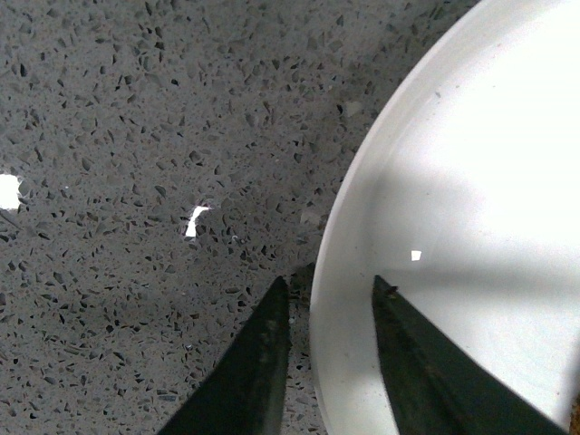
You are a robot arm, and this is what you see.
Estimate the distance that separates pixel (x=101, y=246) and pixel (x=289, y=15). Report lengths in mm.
77 millimeters.
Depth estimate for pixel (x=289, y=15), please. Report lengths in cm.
8.9 centimeters.
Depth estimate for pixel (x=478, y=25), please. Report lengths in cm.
7.9 centimeters.
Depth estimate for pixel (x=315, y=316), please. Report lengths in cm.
9.1 centimeters.
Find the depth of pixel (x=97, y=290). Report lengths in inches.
3.9 inches.
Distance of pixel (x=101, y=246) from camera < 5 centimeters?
No.
